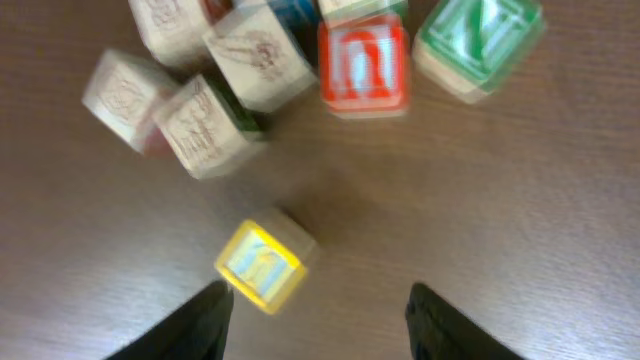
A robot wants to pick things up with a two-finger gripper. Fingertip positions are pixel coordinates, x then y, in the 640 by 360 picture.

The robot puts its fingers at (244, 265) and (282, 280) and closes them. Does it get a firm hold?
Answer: No

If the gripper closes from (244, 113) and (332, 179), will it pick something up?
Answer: No

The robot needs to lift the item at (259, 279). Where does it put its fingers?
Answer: [[235, 213], [318, 280]]

